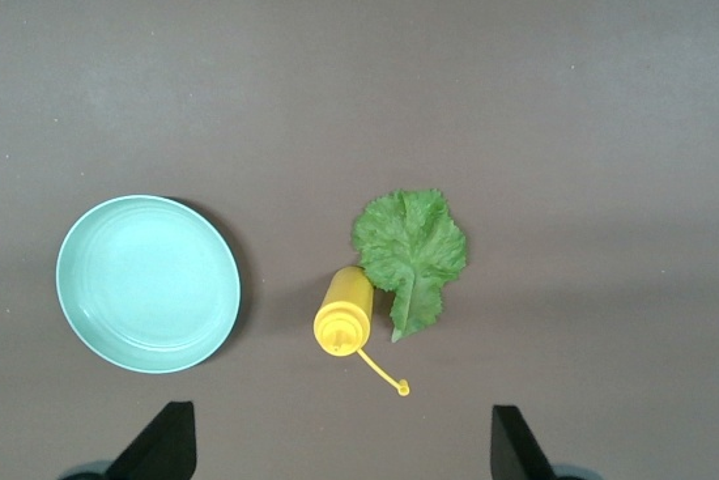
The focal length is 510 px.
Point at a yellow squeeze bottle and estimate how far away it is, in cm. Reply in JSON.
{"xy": [344, 315], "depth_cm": 41.5}
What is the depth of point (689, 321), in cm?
56.3
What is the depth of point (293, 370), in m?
0.582
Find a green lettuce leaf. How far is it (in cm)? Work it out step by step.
Pixel: (408, 240)
Edge pixels: (388, 195), (439, 312)
Span in pixels = √((439 − 388)² + (312 − 195)²) = 128 px
Actual span ≈ 14.0 cm
Depth = focal length × actual span / span in pixels = 510 × 14.0 / 128 = 55.8 cm
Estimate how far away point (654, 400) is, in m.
0.581
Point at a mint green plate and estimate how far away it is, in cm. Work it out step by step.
Pixel: (147, 272)
Edge pixels: (81, 217), (213, 350)
Span in pixels = √((213 − 81)² + (350 − 217)²) = 187 px
Actual span ≈ 19.7 cm
Depth = focal length × actual span / span in pixels = 510 × 19.7 / 187 = 53.7 cm
